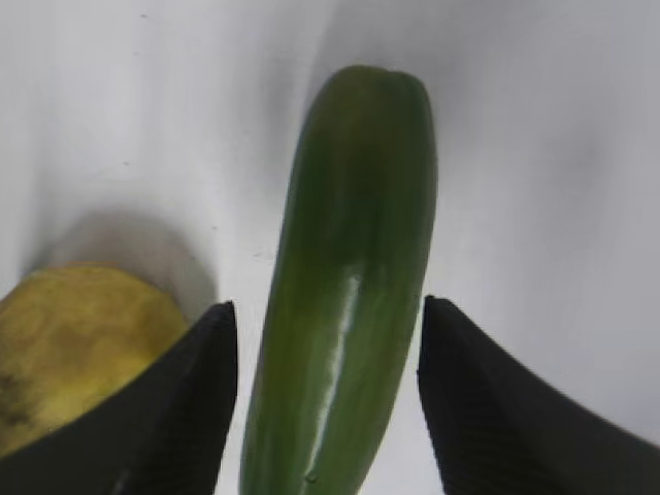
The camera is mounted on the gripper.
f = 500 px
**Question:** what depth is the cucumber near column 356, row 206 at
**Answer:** ~13.8 centimetres

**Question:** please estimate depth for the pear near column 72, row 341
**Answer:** ~13.7 centimetres

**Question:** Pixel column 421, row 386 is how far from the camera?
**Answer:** ~11.9 centimetres

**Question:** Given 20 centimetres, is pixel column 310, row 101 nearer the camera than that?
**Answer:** yes

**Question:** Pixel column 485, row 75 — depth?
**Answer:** ~16.2 centimetres

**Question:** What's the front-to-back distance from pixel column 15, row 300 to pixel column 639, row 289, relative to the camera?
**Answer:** ~3.0 centimetres

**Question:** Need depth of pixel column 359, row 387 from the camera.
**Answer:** ~15.0 centimetres

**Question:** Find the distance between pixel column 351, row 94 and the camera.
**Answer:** ~13.9 centimetres

